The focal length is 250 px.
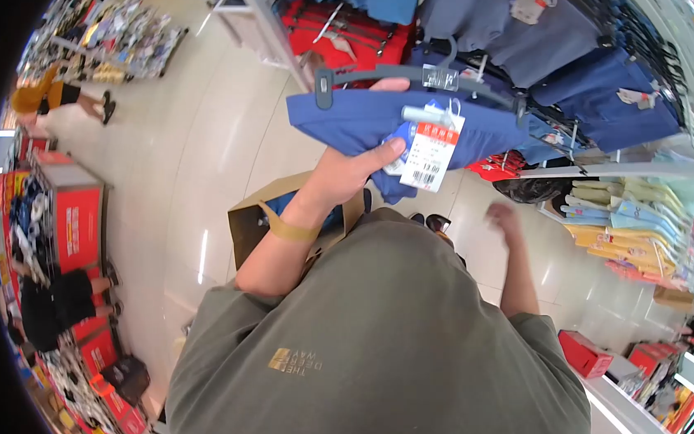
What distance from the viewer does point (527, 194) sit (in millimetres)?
1167

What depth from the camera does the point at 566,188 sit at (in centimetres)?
90.0

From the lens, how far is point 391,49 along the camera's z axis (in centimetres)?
54.1

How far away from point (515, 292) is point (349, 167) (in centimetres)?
42.0

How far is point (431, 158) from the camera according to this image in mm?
256

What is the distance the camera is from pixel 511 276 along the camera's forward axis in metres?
0.439

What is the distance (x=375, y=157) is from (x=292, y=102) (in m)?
0.101

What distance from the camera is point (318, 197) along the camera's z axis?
28.3cm

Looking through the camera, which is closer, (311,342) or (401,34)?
(311,342)

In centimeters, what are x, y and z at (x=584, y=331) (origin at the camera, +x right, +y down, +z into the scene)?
(224.9, 114.0, 142.0)

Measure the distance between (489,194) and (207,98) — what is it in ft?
6.166

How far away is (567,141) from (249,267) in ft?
2.866

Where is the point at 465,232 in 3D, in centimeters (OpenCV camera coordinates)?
(75.9, 10.1, 149.6)

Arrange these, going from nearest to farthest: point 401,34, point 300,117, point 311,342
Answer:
point 311,342 → point 300,117 → point 401,34

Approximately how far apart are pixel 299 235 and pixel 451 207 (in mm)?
1348

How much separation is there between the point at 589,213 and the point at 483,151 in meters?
0.941

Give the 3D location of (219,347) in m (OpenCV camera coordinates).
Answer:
(-0.129, 0.125, 0.200)

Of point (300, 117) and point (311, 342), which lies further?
point (300, 117)

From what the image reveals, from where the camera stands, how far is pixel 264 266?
1.025ft

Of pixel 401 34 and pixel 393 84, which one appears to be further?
pixel 401 34

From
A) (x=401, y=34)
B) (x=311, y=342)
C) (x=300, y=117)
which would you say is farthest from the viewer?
(x=401, y=34)

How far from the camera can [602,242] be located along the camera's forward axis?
2.346 ft

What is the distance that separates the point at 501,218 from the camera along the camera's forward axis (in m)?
0.521
